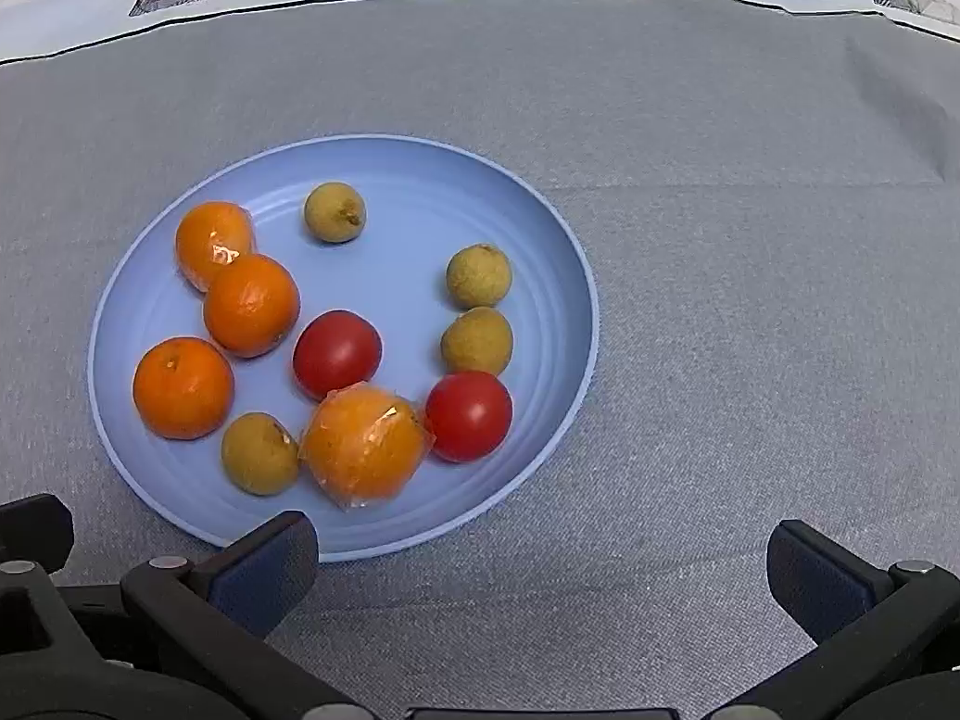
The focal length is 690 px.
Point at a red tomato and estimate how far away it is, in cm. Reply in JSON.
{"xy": [469, 409], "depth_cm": 22.3}
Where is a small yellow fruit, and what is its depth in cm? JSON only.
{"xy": [258, 455], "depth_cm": 21.1}
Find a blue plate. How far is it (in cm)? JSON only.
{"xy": [434, 199], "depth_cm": 30.2}
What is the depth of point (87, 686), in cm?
5.3
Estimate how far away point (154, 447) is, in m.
0.222
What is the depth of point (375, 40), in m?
0.389
